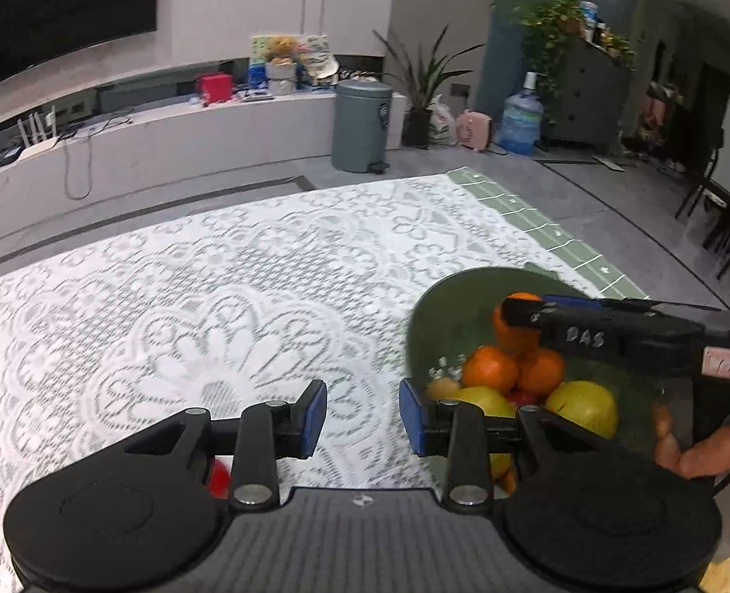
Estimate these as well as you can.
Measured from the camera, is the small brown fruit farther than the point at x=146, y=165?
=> No
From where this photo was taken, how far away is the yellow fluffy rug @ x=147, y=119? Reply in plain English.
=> I can't find the yellow fluffy rug in this picture.
